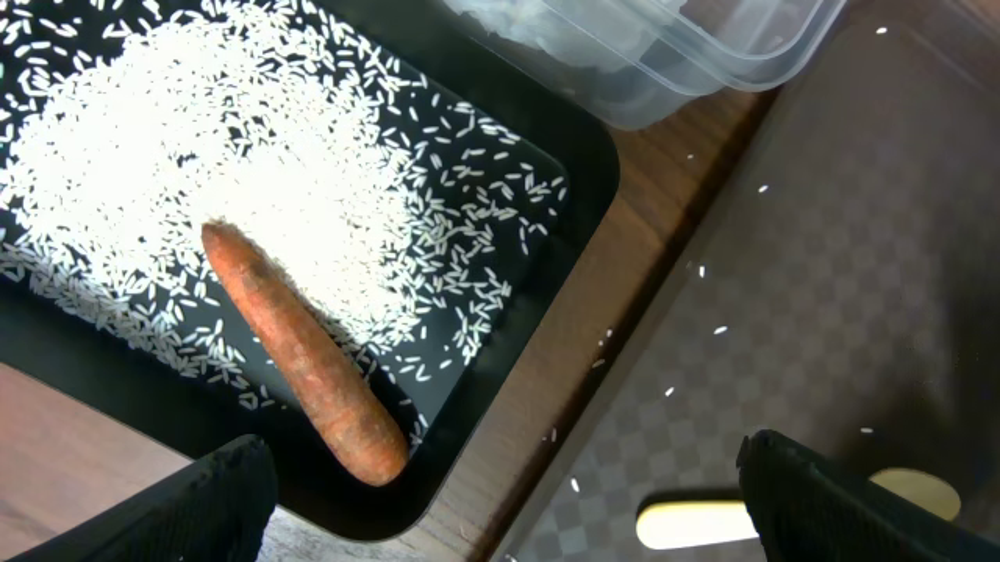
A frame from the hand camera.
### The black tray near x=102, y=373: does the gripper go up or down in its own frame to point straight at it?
down

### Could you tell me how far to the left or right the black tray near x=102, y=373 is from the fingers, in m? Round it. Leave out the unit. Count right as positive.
-0.16

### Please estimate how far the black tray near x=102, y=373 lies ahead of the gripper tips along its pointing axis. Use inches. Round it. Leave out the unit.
4

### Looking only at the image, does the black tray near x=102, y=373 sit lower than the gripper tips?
no

